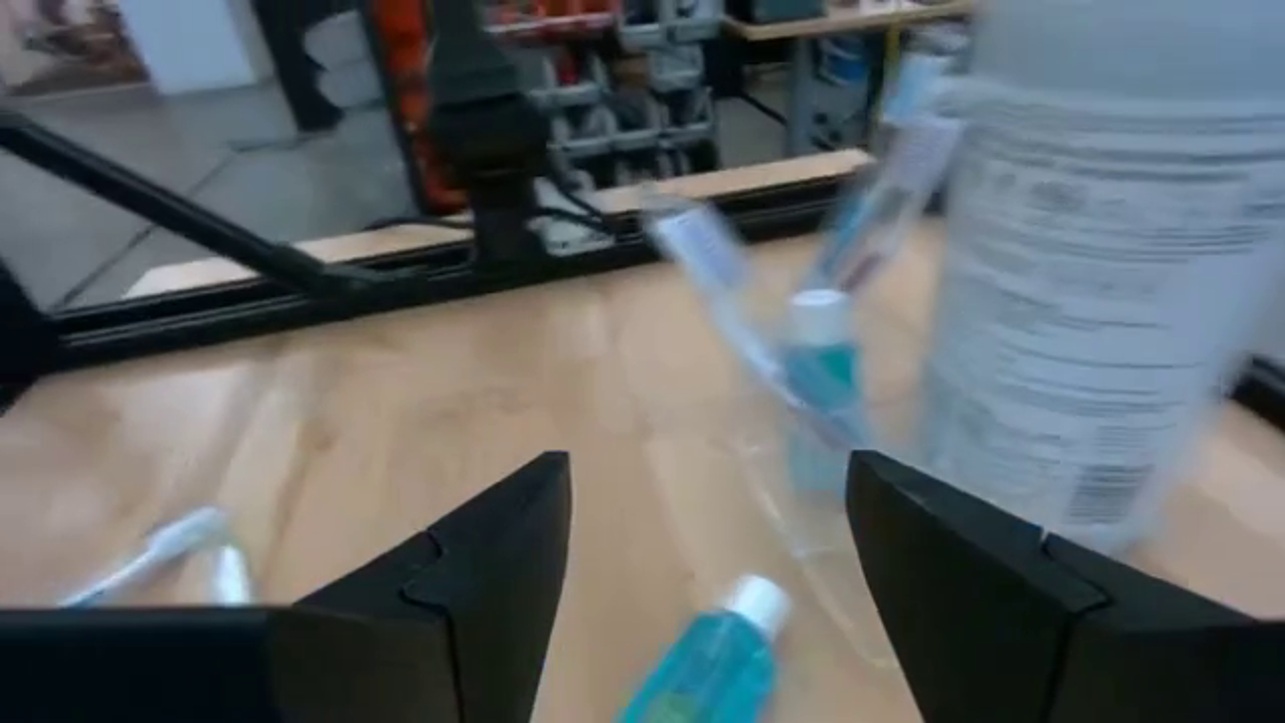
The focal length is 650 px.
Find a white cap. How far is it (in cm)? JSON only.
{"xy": [755, 599], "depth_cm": 24.8}
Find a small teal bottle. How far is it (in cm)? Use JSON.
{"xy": [711, 681], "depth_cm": 22.3}
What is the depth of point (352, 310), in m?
0.500
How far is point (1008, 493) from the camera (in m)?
0.260
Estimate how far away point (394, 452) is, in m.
0.369
